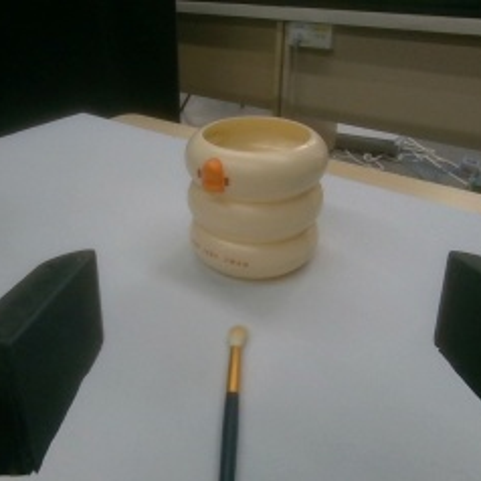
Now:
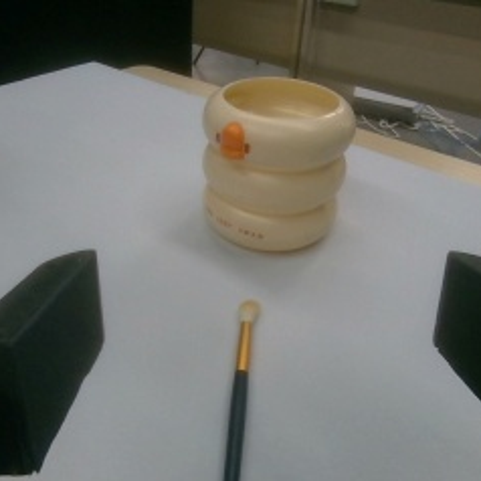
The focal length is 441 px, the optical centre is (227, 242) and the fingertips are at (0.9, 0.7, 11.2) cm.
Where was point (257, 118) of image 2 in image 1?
[235, 153]
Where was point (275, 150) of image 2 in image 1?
[254, 182]
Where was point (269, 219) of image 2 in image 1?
[253, 247]
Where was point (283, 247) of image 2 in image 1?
[268, 274]
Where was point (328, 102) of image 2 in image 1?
[301, 135]
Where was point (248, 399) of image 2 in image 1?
[239, 418]
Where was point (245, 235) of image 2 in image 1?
[231, 264]
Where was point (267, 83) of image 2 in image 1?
[244, 122]
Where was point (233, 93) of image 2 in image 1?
[212, 133]
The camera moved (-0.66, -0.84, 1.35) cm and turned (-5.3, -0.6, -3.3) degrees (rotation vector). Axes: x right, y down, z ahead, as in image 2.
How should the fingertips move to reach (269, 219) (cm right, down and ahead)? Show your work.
Match in image 1: (253, 247)
Lens distortion: small
Corrected for the turn = (253, 247) rotated by (5.3, 0.6, 3.3) degrees = (259, 208)
Disparity in y = 208 - 219 = -11 px
Pixels from centre = 208 - 242 = -34 px
Depth = (focal length · move down - pixels from centre · move ahead) / disparity = (441 · (-0.84) - (-34) · 1.35) / (-11) = (-370.44 - (-45.9)) / (-11) = -324.54 / (-11) = 29.5 cm
Right of the camera = (x - centre x) · depth / focal length = (269 - 227) · 29.5 / 441 = 2.8 cm
Down from the camera = (y - centre y) · depth / focal length = (219 - 242) · 29.5 / 441 = -1.5 cm
From the fingertips = (right, down, depth) - fingertips = (2.8, -1.5, 29.5) - (0.9, 0.7, 11.2) = (1.9, -2.2, 18.3) cm
Is that point where the fingertips would close? no
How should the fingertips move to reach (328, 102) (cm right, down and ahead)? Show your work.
Match in image 1: (301, 135)
Lens distortion: small
Corrected for the turn = (301, 135) rotated by (5.3, 0.6, 3.3) degrees = (315, 95)
Disparity in x = 315 - 328 = -13 px
Pixels from centre = 315 - 227 = 88 px
Depth = (focal length · move right - pixels from centre · move ahead) / disparity = (441 · (-0.66) - 88 · 1.35) / (-13) = (-291.06 - 118.8) / (-13) = -409.86 / (-13) = 31.5 cm
Right of the camera = (x - centre x) · depth / focal length = (328 - 227) · 31.5 / 441 = 7.2 cm
Down from the camera = (y - centre y) · depth / focal length = (102 - 242) · 31.5 / 441 = -10.0 cm
From the fingertips = (right, down, depth) - fingertips = (7.2, -10.0, 31.5) - (0.9, 0.7, 11.2) = (6.3, -10.7, 20.3) cm
Is that point where the fingertips would close? no
